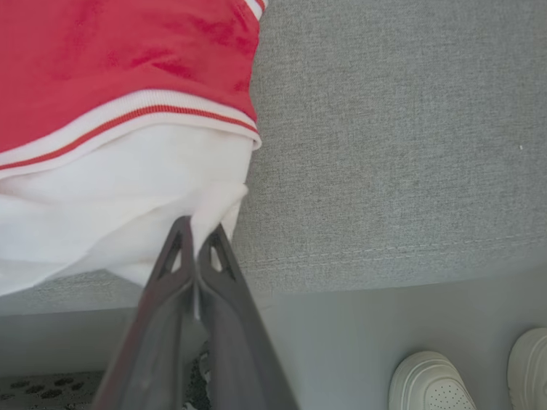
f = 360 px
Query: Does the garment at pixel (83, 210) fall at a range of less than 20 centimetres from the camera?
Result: yes
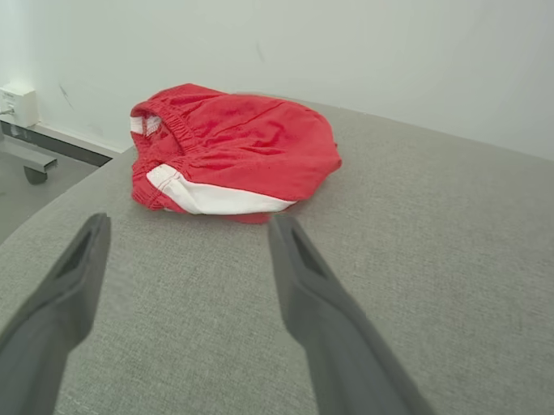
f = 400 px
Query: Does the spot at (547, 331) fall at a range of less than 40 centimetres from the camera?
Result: yes
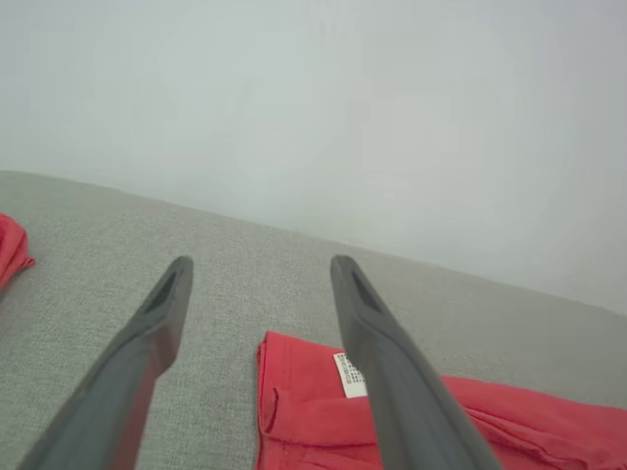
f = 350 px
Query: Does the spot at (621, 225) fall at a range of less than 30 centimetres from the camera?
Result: no
